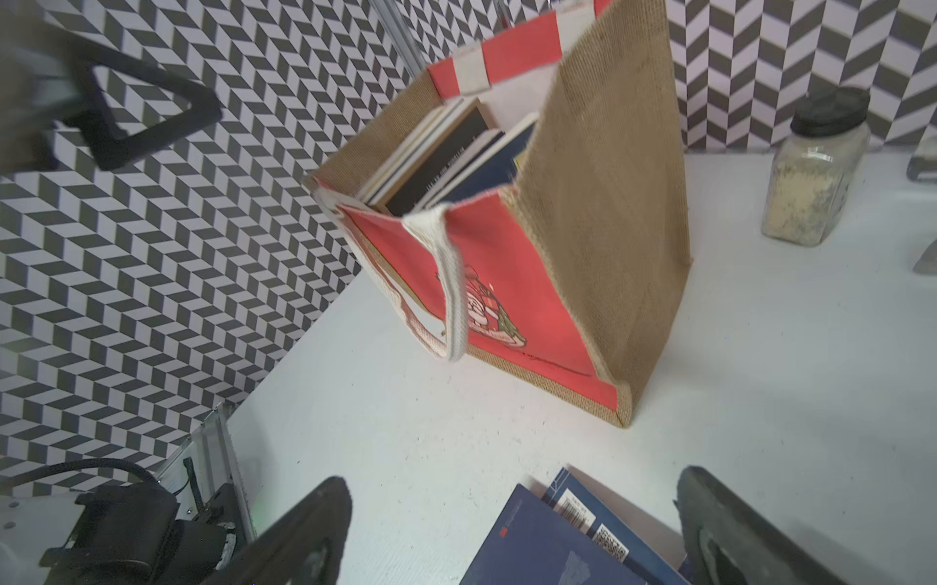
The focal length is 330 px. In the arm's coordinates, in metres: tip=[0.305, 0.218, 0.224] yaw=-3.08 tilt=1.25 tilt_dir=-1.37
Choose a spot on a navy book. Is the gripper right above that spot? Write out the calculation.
Navy book: at (535, 551)
Where the gripper would land: (596, 574)
Gap right in the image ≈ -0.042 m
Gap up in the image ≈ 0.015 m
Image right, in the arm's axes = (cos(yaw), sin(yaw)) = (cos(-3.08), sin(-3.08)) = (-0.998, -0.062)
Image up, in the arm's axes = (-sin(yaw), cos(yaw)) = (0.062, -0.998)
Move = gap right × image right + gap up × image up = -0.042 × (-0.998, -0.062) + 0.015 × (0.062, -0.998) = (0.043, -0.012) m
New position = tip + move = (0.305, 0.218) + (0.043, -0.012) = (0.348, 0.206) m
Distance to move = √(0.043² + (-0.012)²) = 0.045 m
Lined up (within 0.02 m)? 0.045 ≥ 0.02, so no
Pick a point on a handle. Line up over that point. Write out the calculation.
Handle: at (424, 224)
Where the gripper would land: (596, 574)
Gap right in the image ≈ -0.023 m
Gap up in the image ≈ 0.107 m
Image right, in the arm's axes = (cos(yaw), sin(yaw)) = (cos(-3.08), sin(-3.08)) = (-0.998, -0.062)
Image up, in the arm's axes = (-sin(yaw), cos(yaw)) = (0.062, -0.998)
Move = gap right × image right + gap up × image up = -0.023 × (-0.998, -0.062) + 0.107 × (0.062, -0.998) = (0.030, -0.105) m
New position = tip + move = (0.305, 0.218) + (0.030, -0.105) = (0.335, 0.113) m
Distance to move = √(0.030² + (-0.105)²) = 0.109 m
Lined up to begin with (within 0.02 m)? 0.109 ≥ 0.02, so no
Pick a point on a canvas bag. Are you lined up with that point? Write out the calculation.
Canvas bag: at (548, 269)
Where the gripper would land: (596, 574)
Gap right in the image ≈ 0.027 m (as if seen from straight overhead; perspective puts the point's pixel left of the landing spot)
Gap up in the image ≈ 0.089 m
Image right, in the arm's axes = (cos(yaw), sin(yaw)) = (cos(-3.08), sin(-3.08)) = (-0.998, -0.062)
Image up, in the arm's axes = (-sin(yaw), cos(yaw)) = (0.062, -0.998)
Move = gap right × image right + gap up × image up = 0.027 × (-0.998, -0.062) + 0.089 × (0.062, -0.998) = (-0.021, -0.090) m
New position = tip + move = (0.305, 0.218) + (-0.021, -0.090) = (0.284, 0.128) m
Distance to move = √((-0.021)² + (-0.090)²) = 0.092 m
Lined up (within 0.02 m)? 0.092 ≥ 0.02, so no
